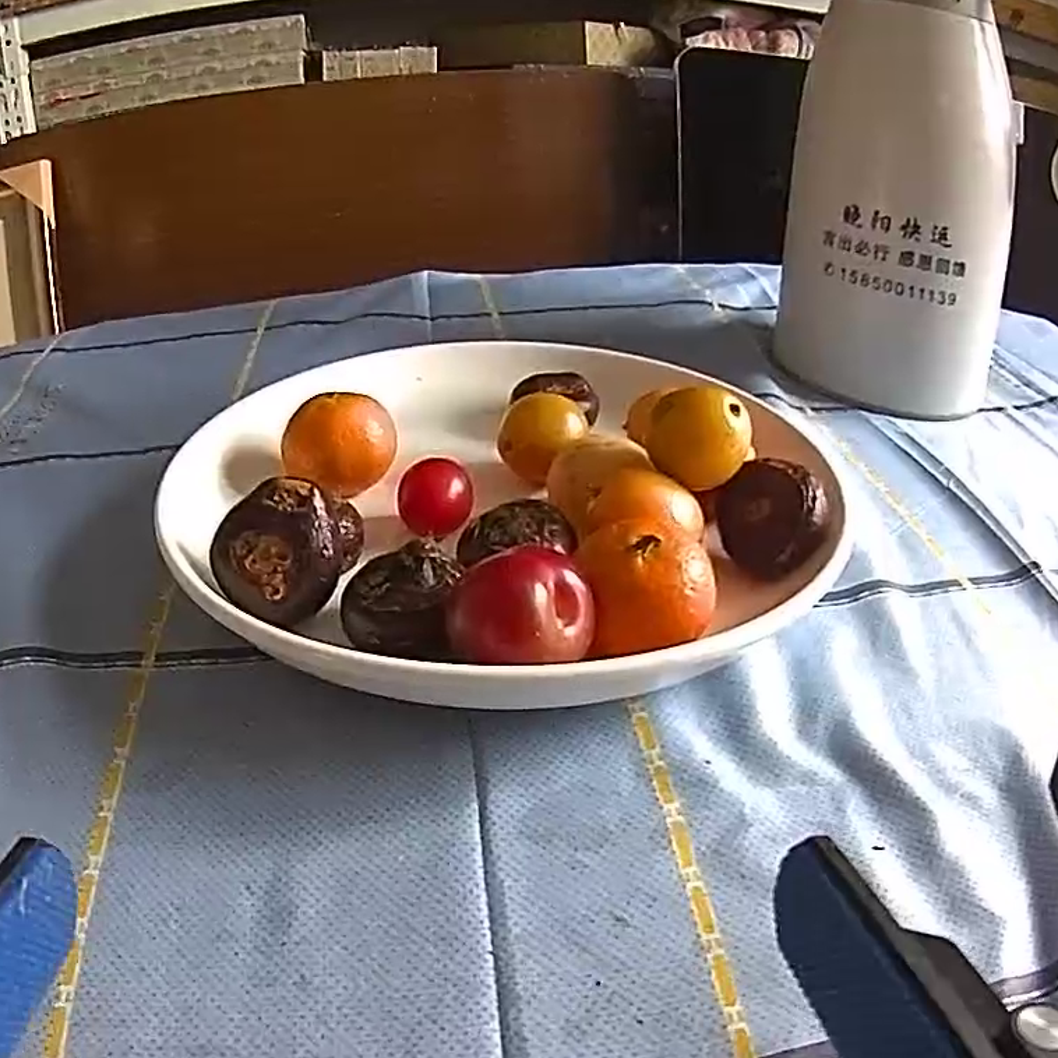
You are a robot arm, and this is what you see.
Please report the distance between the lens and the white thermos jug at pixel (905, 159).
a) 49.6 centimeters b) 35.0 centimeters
b) 35.0 centimeters

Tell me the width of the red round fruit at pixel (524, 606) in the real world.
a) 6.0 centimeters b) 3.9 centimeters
b) 3.9 centimeters

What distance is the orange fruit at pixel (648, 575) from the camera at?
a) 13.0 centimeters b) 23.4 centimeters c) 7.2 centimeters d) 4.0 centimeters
b) 23.4 centimeters

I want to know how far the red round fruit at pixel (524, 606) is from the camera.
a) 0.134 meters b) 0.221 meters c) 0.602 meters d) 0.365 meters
b) 0.221 meters

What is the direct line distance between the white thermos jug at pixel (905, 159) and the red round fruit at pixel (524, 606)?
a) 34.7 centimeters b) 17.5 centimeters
a) 34.7 centimeters

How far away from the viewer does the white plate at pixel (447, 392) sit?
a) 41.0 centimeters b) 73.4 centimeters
a) 41.0 centimeters

